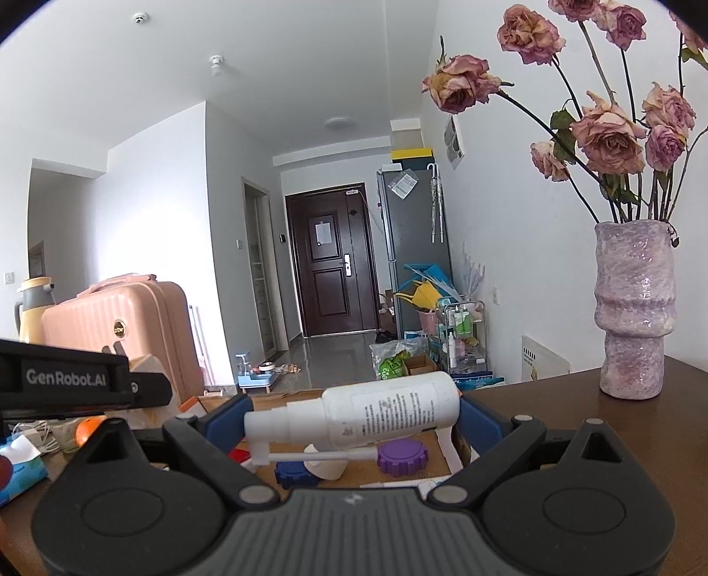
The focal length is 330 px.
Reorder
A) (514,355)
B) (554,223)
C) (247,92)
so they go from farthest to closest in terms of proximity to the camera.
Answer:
(247,92) → (514,355) → (554,223)

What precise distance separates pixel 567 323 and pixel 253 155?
382.0cm

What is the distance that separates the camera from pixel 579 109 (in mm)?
255

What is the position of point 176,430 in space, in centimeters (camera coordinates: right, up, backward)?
(-4.9, -3.0, -7.7)

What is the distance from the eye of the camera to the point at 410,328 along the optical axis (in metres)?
2.960

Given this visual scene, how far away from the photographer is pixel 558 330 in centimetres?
99.0

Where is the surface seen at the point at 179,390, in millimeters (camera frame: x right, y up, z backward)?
(-275, -109, -455)

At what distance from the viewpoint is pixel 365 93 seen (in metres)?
2.721

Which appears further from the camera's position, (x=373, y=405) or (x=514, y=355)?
(x=514, y=355)

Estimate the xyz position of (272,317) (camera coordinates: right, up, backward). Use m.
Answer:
(-1.011, 0.033, -3.959)

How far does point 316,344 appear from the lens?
432.9 cm

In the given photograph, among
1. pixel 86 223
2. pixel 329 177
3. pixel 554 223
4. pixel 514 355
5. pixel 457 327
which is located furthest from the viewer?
pixel 329 177

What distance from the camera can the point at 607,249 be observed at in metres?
0.333

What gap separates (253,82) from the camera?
2.221m

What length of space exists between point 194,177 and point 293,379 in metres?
2.090

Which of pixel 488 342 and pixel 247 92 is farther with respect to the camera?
pixel 247 92

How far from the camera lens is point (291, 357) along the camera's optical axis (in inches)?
151.87

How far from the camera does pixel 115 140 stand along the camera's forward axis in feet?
7.822

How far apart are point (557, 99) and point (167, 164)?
9.973 feet

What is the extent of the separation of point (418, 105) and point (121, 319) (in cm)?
347.5

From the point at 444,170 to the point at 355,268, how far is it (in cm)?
234.5

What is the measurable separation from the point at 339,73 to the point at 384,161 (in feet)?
6.663

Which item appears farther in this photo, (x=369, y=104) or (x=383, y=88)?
(x=369, y=104)
